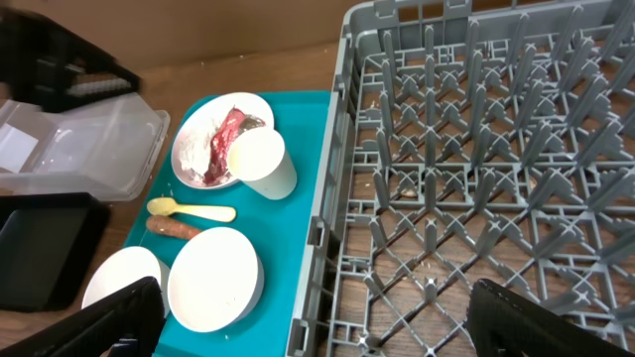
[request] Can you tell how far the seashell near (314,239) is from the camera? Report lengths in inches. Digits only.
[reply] seashell not found
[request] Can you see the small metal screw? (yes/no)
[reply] no
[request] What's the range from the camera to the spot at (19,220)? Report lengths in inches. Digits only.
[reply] 24.0
